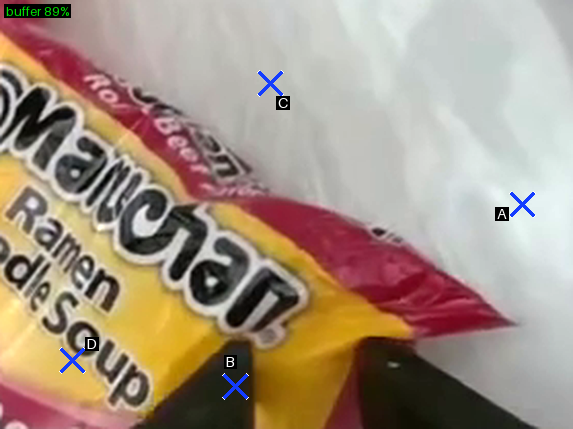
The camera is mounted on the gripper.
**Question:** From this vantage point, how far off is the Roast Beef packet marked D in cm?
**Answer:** 11.5 centimeters.

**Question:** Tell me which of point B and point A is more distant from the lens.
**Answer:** Point A.

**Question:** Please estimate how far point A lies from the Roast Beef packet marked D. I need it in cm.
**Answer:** 8.6 centimeters.

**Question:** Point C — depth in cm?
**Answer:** 15.7 centimeters.

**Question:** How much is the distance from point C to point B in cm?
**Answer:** 9.0 centimeters.

